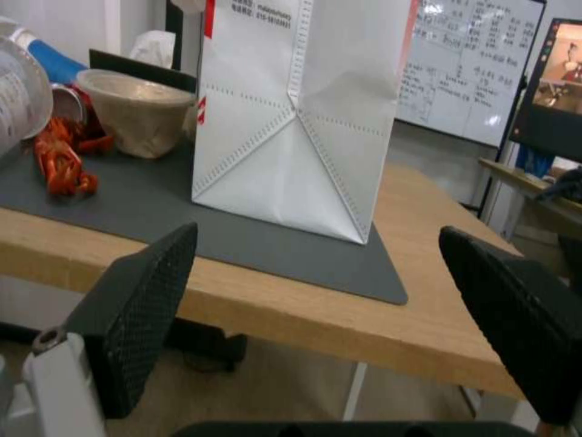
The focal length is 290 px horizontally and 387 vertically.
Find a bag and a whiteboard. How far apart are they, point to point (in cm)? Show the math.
Bag: pixel (300, 77), depth ~ 28.9 cm
Whiteboard: pixel (471, 44), depth ~ 241.9 cm
Difference in the image plane ~ 177.3 cm
Depth difference = 241.9 - 28.9 = 213.0 cm
Distance = sqrt(difference in the image plane**2 + depth difference**2) = sqrt(177.3**2 + 213.0**2) = 277.1 cm
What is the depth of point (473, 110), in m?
2.560
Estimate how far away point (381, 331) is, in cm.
19.6
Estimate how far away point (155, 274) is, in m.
0.081
